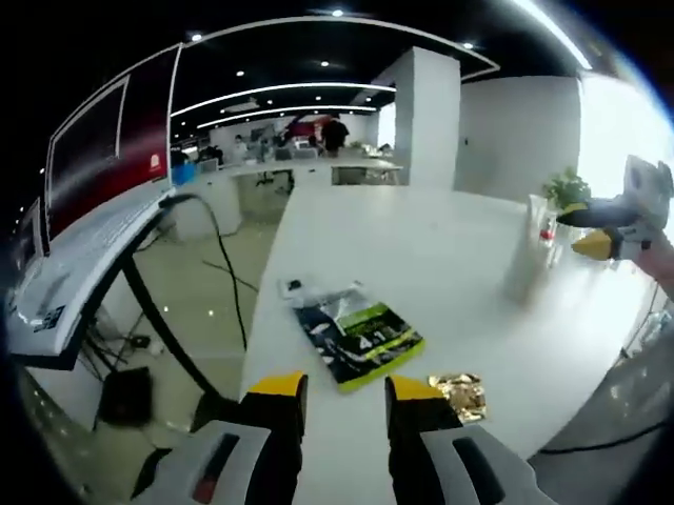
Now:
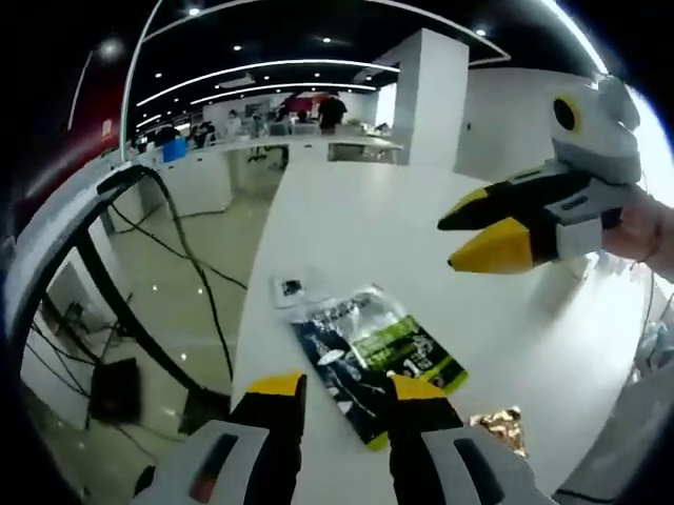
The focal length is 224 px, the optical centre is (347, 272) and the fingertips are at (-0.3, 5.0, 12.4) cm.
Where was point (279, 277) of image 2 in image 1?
[285, 279]
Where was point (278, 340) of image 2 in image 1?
[282, 319]
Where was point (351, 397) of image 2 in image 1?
[332, 354]
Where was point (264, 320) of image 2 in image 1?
[273, 307]
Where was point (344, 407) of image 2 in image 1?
[328, 360]
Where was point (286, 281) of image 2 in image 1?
[291, 281]
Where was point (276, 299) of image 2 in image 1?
[282, 293]
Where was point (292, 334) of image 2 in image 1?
[293, 315]
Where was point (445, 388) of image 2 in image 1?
[407, 352]
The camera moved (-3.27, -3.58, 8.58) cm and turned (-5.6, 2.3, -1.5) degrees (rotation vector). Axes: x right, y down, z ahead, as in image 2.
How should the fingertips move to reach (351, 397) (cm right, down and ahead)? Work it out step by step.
Match in image 1: (332, 354)
Lens distortion: too large to triangulate
Estimated depth ≈ 16.8 cm
Right of the camera ≈ 0.4 cm
Down from the camera ≈ 10.5 cm
Offset = (right, down, depth) - fingertips = (0.4, 10.5, 16.8) - (-0.3, 5.0, 12.4) = (0.7, 5.5, 4.4) cm
Would closing now pinch that exact spot? no
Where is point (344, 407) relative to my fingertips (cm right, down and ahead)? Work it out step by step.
Match in image 1: (328, 360)
Lens distortion: too large to triangulate
Estimated depth ≈ 16.0 cm
Right of the camera ≈ -0.2 cm
Down from the camera ≈ 11.1 cm
Offset = (right, down, depth) - fingertips = (-0.2, 11.1, 16.0) - (-0.3, 5.0, 12.4) = (0.1, 6.1, 3.6) cm
Would closing now pinch that exact spot? no
